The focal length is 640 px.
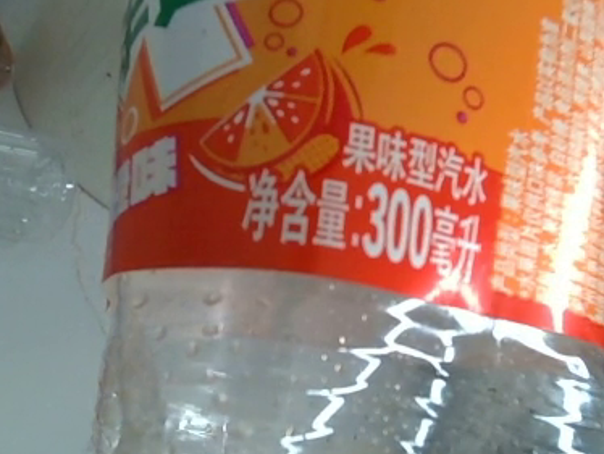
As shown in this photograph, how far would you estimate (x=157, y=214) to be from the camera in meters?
0.07

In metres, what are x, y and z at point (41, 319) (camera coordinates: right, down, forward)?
(-0.143, 0.051, 0.350)

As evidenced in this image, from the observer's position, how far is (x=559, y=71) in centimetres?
6.8

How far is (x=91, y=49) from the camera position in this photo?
393mm

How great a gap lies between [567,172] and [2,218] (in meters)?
0.33

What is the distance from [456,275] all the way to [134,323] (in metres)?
0.03

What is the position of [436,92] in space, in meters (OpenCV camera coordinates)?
(0.013, -0.013, 0.063)

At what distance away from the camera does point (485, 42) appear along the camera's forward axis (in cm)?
6.5

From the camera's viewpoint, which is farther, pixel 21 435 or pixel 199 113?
pixel 21 435

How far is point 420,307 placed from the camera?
0.198 ft

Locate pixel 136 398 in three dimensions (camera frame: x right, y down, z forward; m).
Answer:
(-0.016, 0.017, 0.061)

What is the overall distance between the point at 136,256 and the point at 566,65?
0.05 meters

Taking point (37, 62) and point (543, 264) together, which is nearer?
point (543, 264)

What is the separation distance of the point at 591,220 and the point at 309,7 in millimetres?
37

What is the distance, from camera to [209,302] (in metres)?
0.06

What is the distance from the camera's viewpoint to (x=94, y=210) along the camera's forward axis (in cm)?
43.5

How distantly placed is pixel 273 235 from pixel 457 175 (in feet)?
0.06

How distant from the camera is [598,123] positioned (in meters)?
0.07

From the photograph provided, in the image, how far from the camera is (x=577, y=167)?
0.222 ft

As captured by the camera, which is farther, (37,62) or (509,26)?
(37,62)

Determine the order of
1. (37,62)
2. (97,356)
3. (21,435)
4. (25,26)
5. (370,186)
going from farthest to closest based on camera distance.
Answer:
(25,26) > (37,62) > (97,356) > (21,435) > (370,186)

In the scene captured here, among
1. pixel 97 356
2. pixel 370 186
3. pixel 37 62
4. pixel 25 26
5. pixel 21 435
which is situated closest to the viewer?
pixel 370 186
